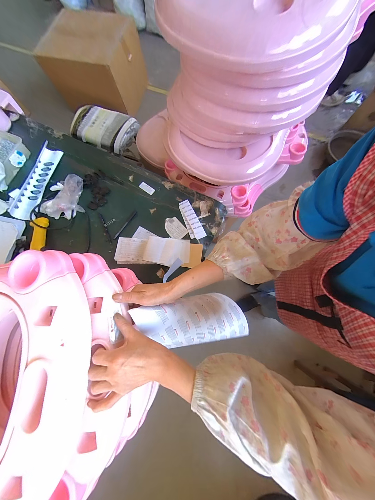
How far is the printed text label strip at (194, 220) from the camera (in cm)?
64.4
